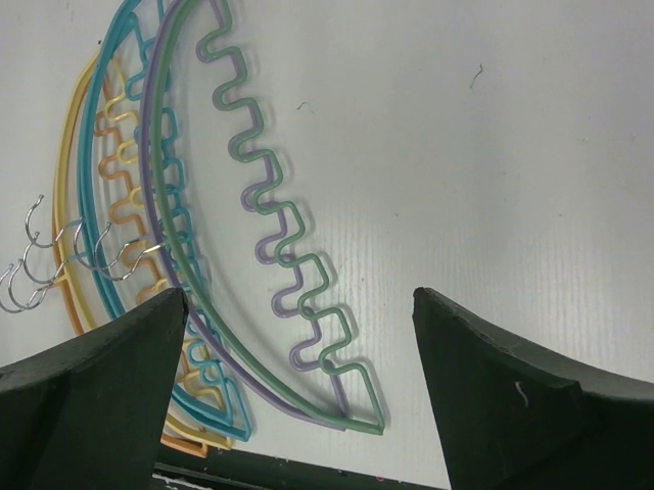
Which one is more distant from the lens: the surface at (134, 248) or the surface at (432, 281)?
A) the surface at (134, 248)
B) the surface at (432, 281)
A
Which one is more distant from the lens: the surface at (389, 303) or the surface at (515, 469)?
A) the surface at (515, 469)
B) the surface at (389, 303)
B
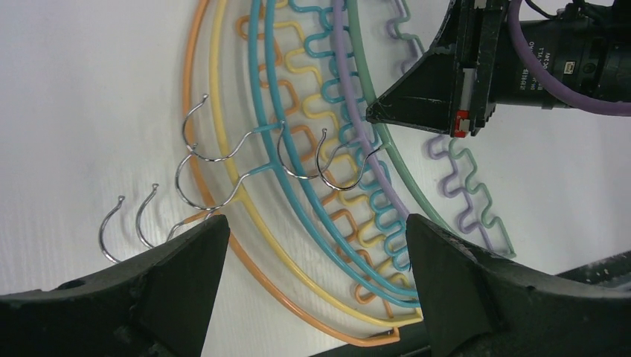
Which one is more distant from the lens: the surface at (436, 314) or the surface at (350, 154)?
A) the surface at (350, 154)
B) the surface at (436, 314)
A
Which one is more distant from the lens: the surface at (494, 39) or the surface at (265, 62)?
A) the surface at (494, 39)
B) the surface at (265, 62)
B
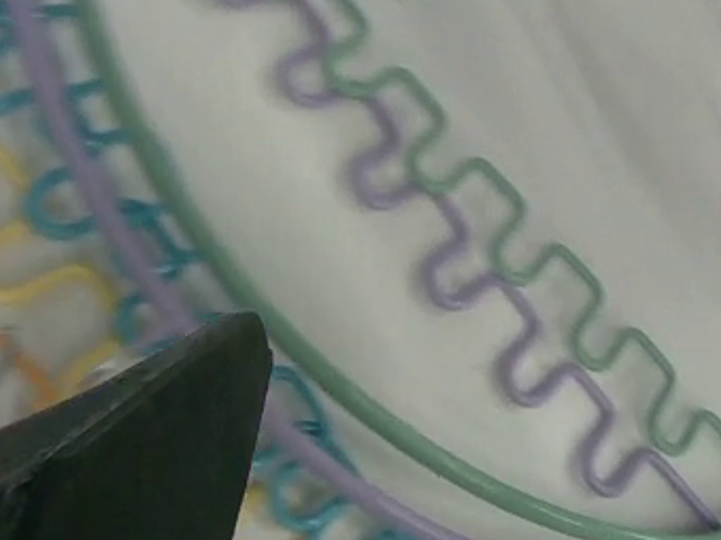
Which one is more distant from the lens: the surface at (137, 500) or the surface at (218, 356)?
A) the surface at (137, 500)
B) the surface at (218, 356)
B
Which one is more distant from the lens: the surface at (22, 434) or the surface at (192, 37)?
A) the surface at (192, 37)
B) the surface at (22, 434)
A
